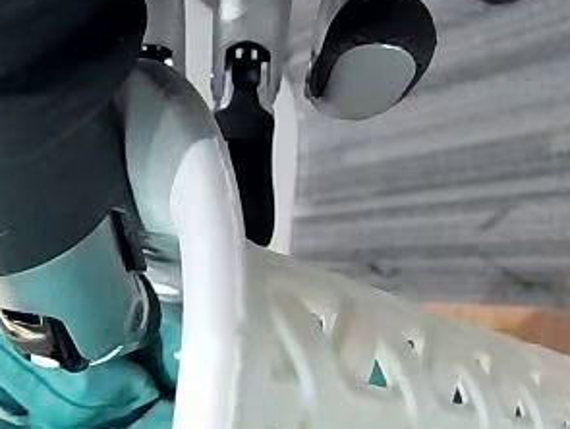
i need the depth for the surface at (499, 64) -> ~70.4 centimeters
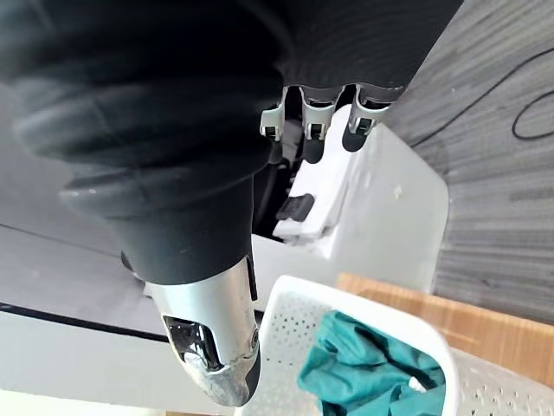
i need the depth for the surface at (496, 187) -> ~70.6 centimeters
